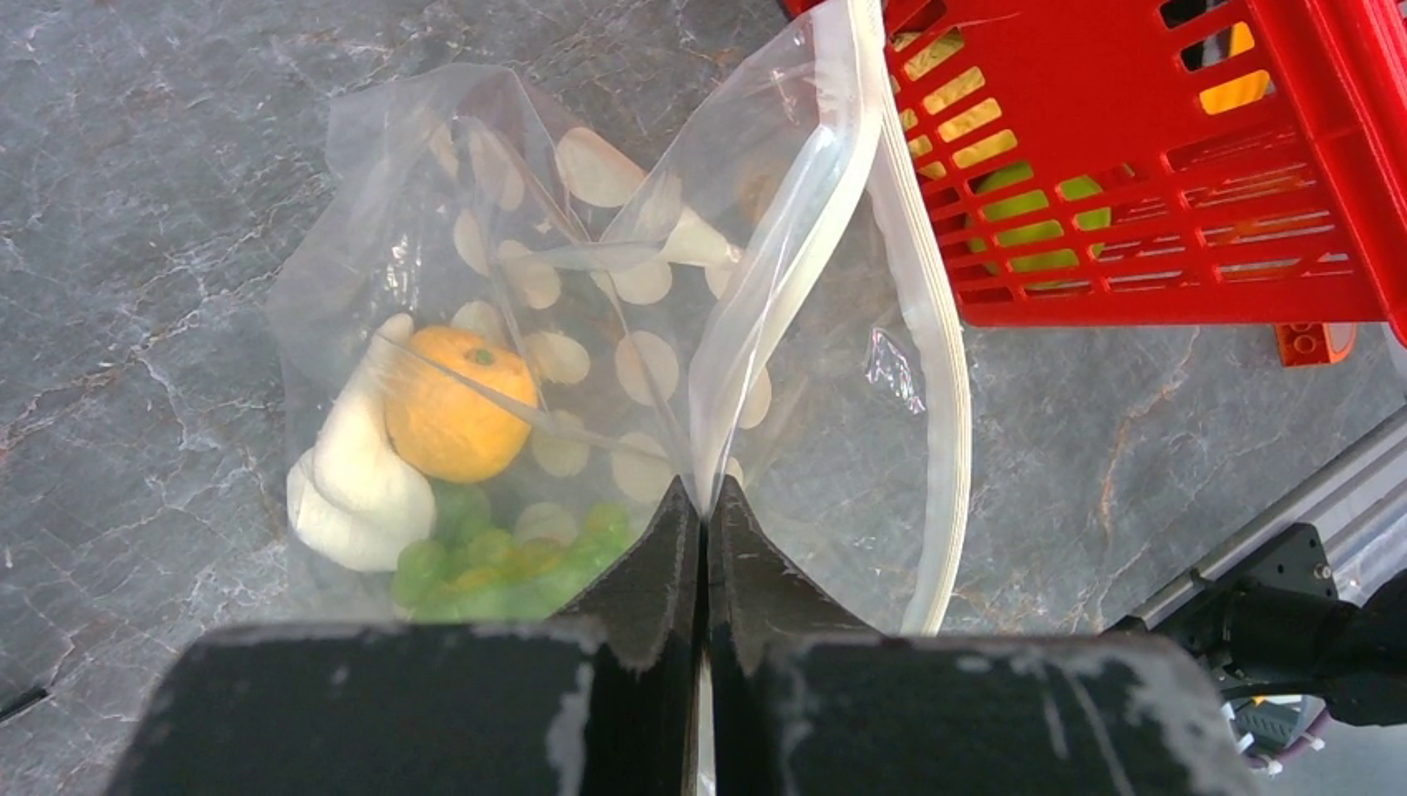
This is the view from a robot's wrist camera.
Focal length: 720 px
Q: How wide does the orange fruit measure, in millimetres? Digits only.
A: 62
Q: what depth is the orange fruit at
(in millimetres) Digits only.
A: 281
